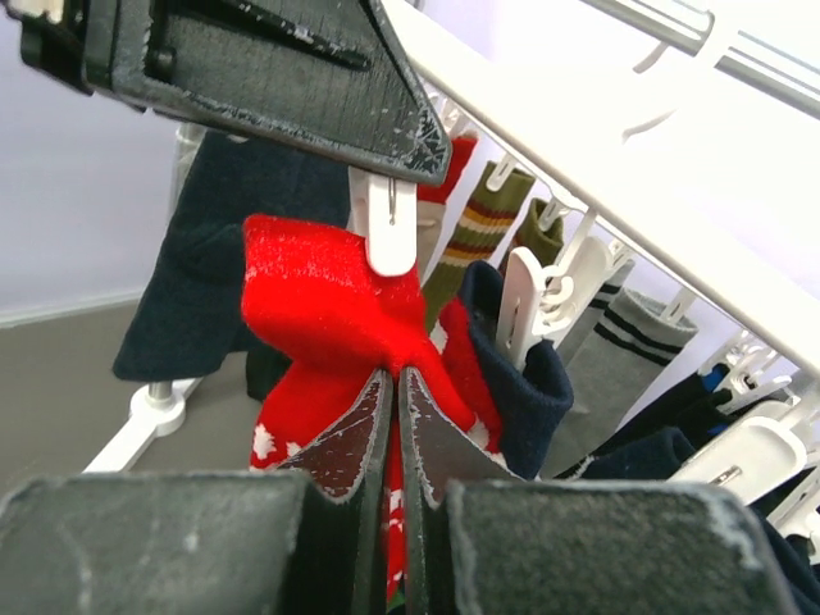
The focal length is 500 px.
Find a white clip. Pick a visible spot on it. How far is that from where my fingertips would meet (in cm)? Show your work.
Where the fingertips would meet: pixel (397, 380), depth ≈ 14.9 cm
White clip: pixel (382, 201), depth ≈ 13.5 cm
Forward = object depth − fingertip depth = 13.5 − 14.9 = -1.4 cm
Right of the fingertips ≈ -0.4 cm
Down from the fingertips ≈ -5.0 cm
Distance = √(forward² + right² + down²) = √((-1.4)² + (-0.4)² + (-5.0)²) = 5.2 cm
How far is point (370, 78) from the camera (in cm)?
12.2
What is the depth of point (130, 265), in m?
0.747
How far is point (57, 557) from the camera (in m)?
0.031
